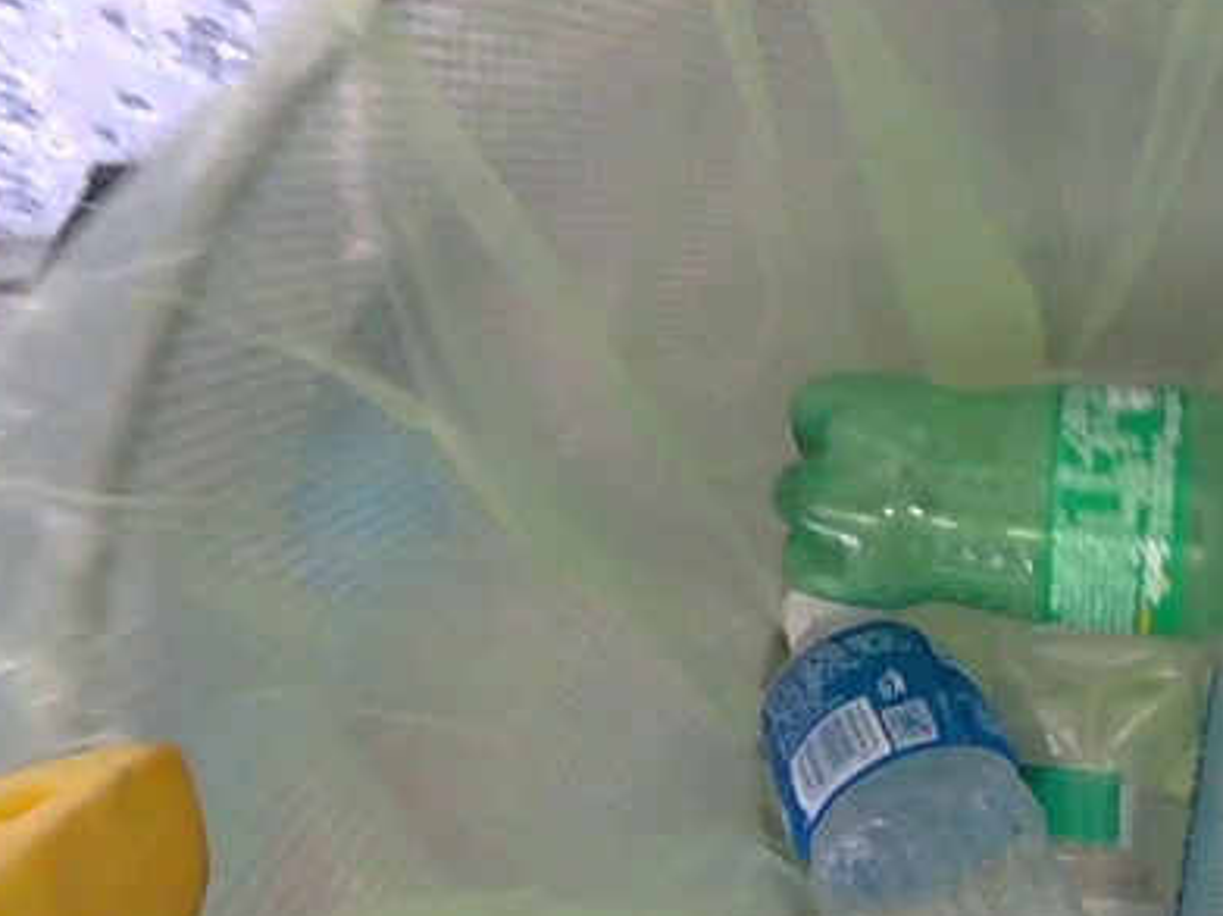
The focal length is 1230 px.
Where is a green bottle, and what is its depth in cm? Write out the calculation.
Pixel: (1077, 508)
Endpoints: (1081, 626), (1104, 386)
Span in pixels = sqrt((1104 - 1081)^2 + (626 - 386)^2) = 241 px
Real span: about 5.7 cm
Depth = focal length * real span / span in pixels = 1230 * 5.7 / 241 = 29.1 cm
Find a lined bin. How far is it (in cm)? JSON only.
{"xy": [358, 367], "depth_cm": 18.7}
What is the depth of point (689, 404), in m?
0.283
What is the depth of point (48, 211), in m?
0.589
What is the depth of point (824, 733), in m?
0.328
